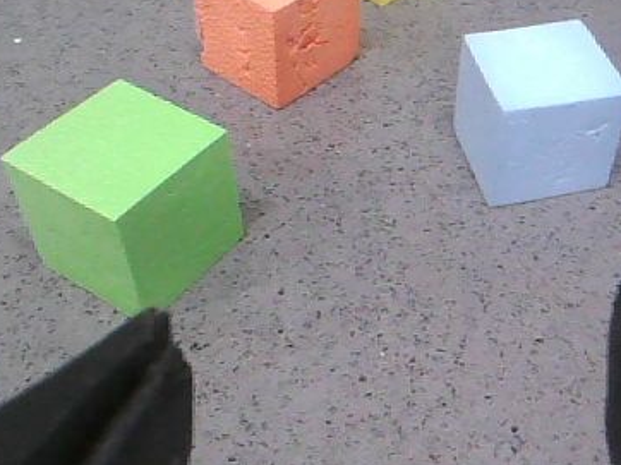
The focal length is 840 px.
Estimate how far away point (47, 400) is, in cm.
8.3
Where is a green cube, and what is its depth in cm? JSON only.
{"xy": [127, 191], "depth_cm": 30.6}
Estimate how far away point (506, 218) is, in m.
0.387
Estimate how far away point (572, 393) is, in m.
0.322
